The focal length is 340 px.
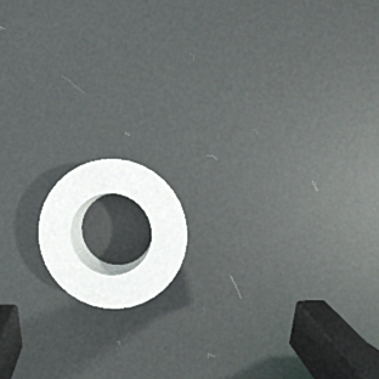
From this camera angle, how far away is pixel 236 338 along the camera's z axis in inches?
5.86

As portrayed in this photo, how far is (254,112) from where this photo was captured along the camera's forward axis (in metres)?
0.150

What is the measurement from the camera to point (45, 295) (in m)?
0.142

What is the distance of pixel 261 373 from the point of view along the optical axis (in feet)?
0.491

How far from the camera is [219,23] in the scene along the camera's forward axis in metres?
0.149

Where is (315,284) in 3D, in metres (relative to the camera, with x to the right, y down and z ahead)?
(0.048, 0.039, 0.152)

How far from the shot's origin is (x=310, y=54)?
0.152m

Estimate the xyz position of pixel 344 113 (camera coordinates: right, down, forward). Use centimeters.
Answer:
(5.8, -2.9, 15.3)

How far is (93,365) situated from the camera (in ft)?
0.472

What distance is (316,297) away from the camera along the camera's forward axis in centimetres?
15.2

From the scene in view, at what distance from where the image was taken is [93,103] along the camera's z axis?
0.145 meters
